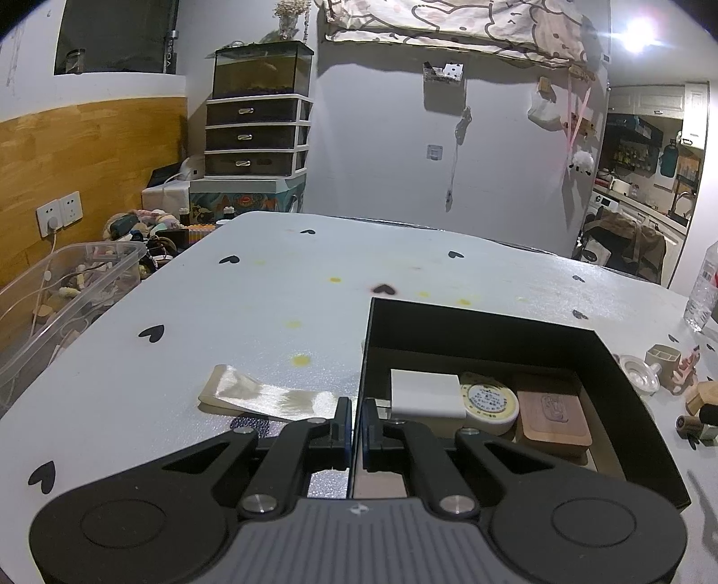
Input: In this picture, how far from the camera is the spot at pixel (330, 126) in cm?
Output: ~109.2 centimeters
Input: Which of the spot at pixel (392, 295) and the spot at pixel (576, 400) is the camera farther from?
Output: The spot at pixel (392, 295)
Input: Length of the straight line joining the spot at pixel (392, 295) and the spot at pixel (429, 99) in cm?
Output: ~99.9 centimeters
